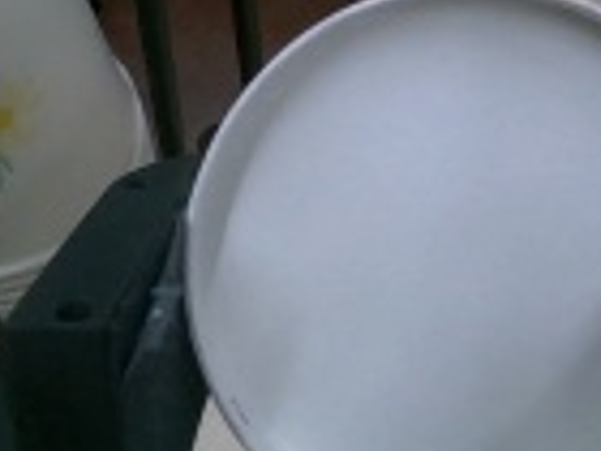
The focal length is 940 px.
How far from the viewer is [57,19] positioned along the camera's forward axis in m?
0.174

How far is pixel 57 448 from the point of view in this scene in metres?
0.074

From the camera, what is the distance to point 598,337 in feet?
0.278

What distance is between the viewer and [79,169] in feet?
0.652

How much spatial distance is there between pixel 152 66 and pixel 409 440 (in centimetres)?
14.8

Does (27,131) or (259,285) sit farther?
(27,131)

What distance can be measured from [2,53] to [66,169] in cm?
3.6

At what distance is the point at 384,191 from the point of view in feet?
0.281

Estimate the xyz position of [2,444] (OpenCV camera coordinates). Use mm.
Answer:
(-20, 15, 66)

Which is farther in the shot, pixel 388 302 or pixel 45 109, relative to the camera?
pixel 45 109

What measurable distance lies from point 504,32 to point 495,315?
1.03 inches

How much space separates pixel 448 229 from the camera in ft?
0.280

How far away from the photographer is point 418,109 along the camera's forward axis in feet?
0.278

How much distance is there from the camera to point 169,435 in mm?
85

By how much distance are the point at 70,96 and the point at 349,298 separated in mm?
115

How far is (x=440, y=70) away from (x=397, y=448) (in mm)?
35

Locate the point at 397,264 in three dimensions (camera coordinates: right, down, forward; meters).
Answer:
(0.009, 0.003, 0.086)

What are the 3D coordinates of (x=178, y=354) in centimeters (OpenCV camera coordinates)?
(-1.1, 1.1, 8.5)

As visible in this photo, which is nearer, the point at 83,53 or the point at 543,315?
the point at 543,315

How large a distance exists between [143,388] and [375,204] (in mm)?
26

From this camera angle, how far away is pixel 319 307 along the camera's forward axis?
8.7 cm
